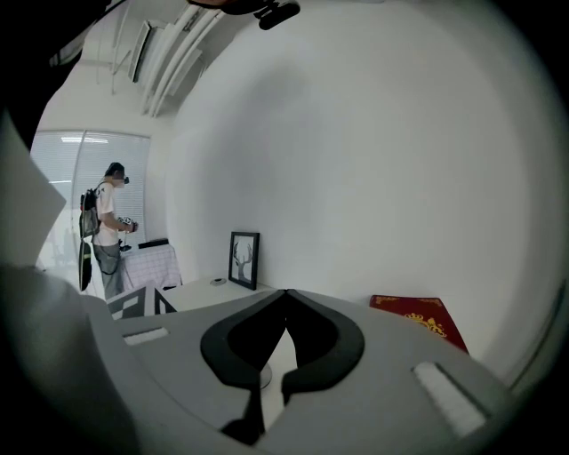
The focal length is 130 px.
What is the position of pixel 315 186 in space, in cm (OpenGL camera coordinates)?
(7.9, 10.2, -34.0)

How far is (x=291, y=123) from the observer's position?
35.8cm

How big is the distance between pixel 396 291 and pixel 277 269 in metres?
0.342

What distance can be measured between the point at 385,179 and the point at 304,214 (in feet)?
0.707

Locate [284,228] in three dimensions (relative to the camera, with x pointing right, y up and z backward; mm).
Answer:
(-1, -12, -404)

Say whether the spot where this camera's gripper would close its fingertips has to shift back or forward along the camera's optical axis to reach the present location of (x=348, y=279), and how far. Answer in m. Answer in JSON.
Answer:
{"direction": "forward", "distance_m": 0.201}

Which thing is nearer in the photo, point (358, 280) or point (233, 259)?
point (358, 280)

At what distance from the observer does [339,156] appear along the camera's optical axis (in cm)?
29.8

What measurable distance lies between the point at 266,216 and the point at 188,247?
87.6 cm

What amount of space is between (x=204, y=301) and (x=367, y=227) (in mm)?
511

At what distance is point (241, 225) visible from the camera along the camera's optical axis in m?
0.515

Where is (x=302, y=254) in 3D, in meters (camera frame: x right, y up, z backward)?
(0.050, -0.085, -0.376)

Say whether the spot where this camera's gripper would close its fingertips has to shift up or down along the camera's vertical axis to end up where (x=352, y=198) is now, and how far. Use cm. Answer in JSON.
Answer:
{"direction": "up", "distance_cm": 11.5}

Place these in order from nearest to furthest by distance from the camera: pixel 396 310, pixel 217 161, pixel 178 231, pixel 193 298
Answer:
pixel 396 310 < pixel 193 298 < pixel 217 161 < pixel 178 231

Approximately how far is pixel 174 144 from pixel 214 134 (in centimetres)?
120.4

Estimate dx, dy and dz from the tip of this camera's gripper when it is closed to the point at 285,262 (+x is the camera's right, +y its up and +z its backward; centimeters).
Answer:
(0.9, -6.5, -30.3)

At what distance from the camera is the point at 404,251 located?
23.4cm

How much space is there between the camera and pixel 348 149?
0.283 meters

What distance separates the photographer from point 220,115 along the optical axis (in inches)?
23.15

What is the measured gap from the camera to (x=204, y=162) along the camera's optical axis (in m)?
0.682

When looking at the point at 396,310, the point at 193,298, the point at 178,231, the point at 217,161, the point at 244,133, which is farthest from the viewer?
the point at 178,231

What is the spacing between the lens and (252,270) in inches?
17.67

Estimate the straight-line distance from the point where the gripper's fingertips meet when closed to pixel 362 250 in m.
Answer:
0.260

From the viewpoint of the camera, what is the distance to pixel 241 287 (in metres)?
0.458

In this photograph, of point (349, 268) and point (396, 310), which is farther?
point (349, 268)

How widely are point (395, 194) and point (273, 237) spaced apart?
1.154ft

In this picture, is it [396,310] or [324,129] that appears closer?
[396,310]
